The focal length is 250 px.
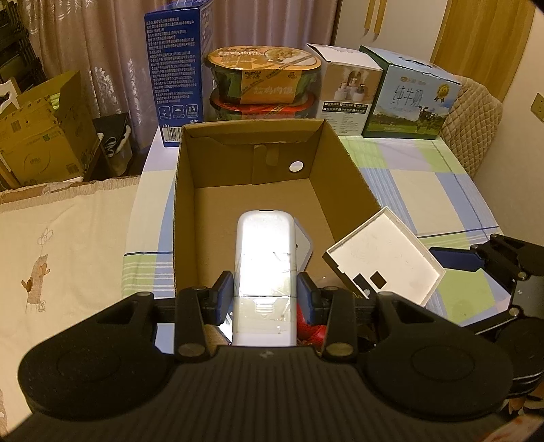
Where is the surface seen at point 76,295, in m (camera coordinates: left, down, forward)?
(0.521, 0.219, 0.528)

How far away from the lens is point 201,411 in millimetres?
39

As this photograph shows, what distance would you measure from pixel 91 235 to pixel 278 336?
0.74 metres

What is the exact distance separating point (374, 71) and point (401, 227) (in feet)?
1.25

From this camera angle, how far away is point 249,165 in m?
0.40

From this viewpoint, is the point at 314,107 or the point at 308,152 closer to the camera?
the point at 308,152

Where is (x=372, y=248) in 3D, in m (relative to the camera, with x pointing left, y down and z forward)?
(-0.087, 0.027, 0.193)

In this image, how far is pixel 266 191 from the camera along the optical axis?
0.43 metres

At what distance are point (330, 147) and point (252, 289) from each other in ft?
0.89

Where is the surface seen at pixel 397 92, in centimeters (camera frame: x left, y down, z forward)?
(-29.1, -27.3, 46.2)

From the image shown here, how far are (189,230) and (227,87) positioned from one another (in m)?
0.26

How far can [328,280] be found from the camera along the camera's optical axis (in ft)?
1.08

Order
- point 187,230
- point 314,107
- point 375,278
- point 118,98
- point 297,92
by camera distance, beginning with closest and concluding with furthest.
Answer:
1. point 375,278
2. point 187,230
3. point 297,92
4. point 314,107
5. point 118,98

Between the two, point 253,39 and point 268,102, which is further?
point 253,39

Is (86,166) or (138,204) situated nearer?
(138,204)

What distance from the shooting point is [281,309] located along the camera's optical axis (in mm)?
141

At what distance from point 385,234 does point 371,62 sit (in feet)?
1.39

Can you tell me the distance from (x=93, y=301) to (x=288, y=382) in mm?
691

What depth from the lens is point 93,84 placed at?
3.716 ft

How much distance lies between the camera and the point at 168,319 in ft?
0.30

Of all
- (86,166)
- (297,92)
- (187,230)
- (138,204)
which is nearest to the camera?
(187,230)

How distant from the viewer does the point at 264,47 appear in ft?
1.40

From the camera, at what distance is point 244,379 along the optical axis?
0.05 metres
